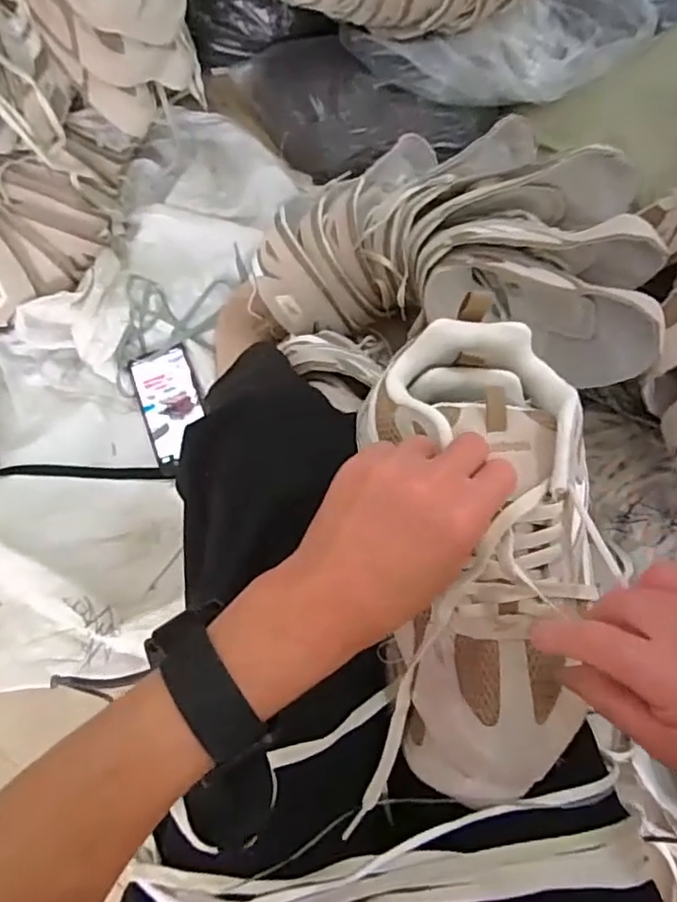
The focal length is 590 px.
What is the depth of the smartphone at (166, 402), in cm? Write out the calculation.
Edge pixels: (136, 359), (173, 476)
True size across the line of sight ≈ 15.8 cm
Size in the image = √((173 - 136)² + (476 - 359)²) = 123 px
Depth = focal length · true size / size in the image = 590 · 15.8 / 123 = 75.8 cm
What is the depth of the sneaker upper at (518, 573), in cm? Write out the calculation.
Edge pixels: (475, 324), (508, 803)
True size across the line of sight ≈ 26.8 cm
Size in the image = √((508 - 475)² + (803 - 324)²) = 480 px
Depth = focal length · true size / size in the image = 590 · 26.8 / 480 = 32.9 cm
